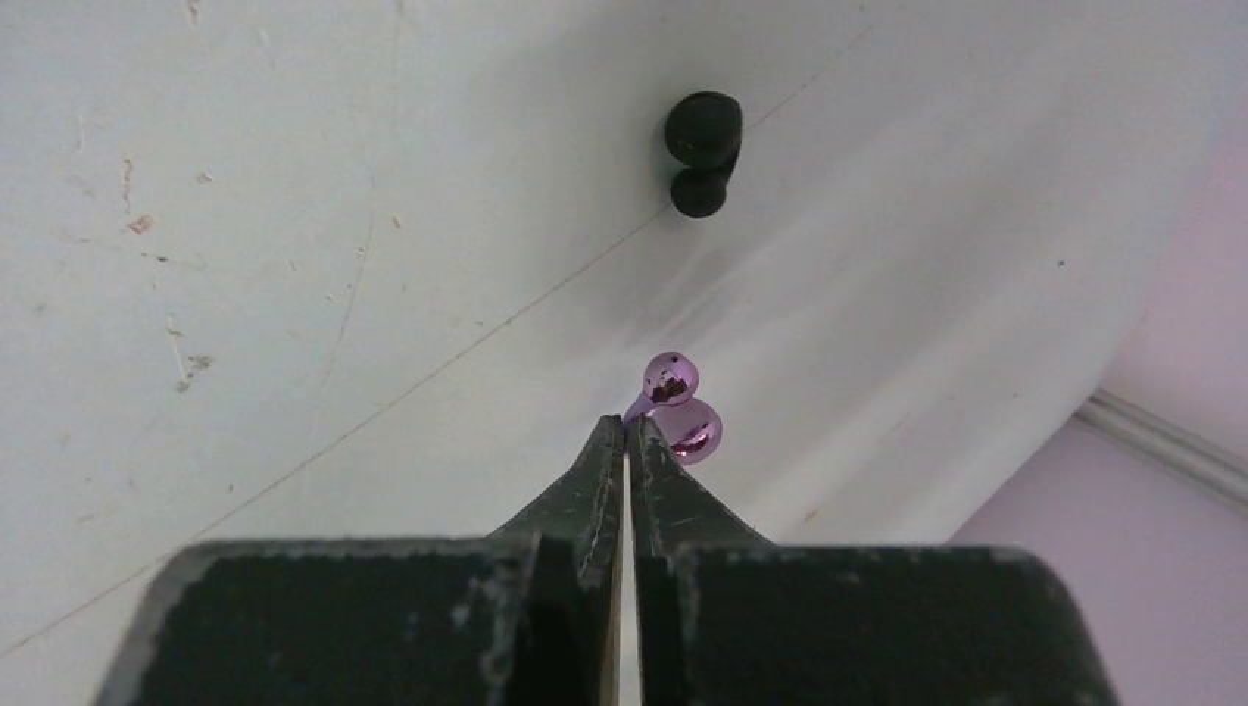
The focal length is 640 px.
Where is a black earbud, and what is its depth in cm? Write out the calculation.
Pixel: (704, 125)
Edge pixels: (703, 91), (703, 216)
Size in the image = 216 - 91 = 125 px
True size ≈ 2.7 cm
Distance from the camera = focal length × true size / size in the image = 640 × 2.7 / 125 = 13.8 cm
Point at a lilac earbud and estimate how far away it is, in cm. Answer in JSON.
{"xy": [690, 425], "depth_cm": 15.0}
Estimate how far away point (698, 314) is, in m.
0.179
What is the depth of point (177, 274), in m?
0.097
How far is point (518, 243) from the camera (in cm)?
13.2
